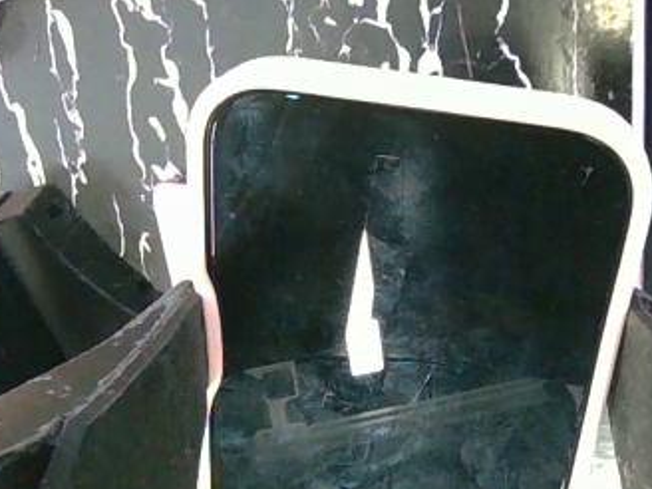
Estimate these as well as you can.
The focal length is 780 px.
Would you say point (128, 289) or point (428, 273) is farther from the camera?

point (128, 289)

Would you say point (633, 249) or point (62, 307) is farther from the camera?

point (62, 307)

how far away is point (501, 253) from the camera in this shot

about 5.1 inches

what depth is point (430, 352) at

about 5.5 inches

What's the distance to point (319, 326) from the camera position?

about 5.6 inches

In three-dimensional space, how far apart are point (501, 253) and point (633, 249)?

about 0.9 inches

